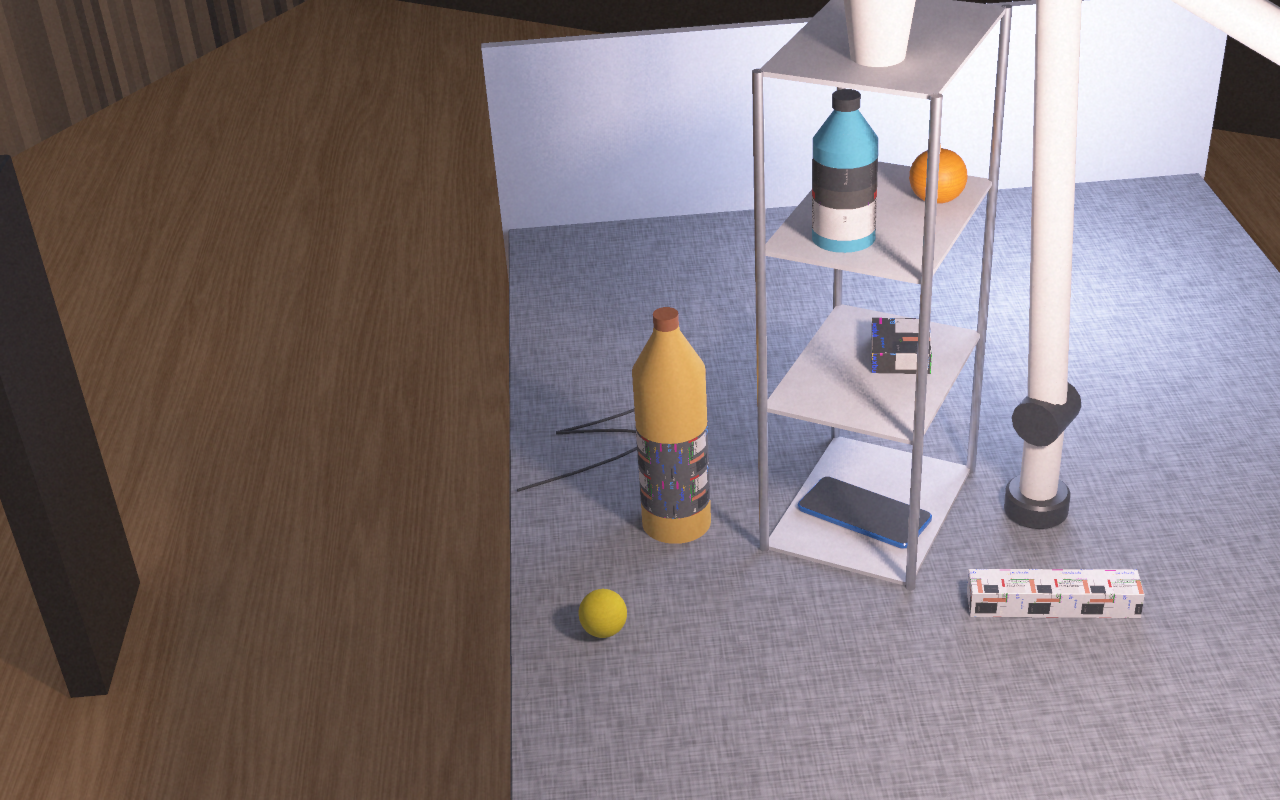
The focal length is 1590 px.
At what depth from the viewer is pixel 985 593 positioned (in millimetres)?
1836

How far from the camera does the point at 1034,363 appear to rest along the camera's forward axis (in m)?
1.88

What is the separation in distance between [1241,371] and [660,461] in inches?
35.00

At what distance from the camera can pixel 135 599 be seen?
10.494 feet

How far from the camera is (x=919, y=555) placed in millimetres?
1945

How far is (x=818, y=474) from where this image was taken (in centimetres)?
209.1

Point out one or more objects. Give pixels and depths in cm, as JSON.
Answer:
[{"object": "ball", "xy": [602, 613], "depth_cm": 182.8}]

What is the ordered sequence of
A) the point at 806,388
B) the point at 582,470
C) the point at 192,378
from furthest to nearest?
the point at 192,378 → the point at 582,470 → the point at 806,388

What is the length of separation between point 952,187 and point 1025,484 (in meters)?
0.42

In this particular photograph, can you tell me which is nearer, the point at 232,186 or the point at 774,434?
the point at 774,434

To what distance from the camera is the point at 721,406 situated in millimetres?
2243

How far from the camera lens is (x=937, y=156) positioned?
1.58 metres

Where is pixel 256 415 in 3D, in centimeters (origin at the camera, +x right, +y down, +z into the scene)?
(-89.7, 3.6, 372.2)

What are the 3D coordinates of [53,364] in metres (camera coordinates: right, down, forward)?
(-1.042, -0.063, 2.827)

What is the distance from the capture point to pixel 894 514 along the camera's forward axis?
2.00m

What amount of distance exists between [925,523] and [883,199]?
42.2 cm

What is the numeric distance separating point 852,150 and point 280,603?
189.1 centimetres
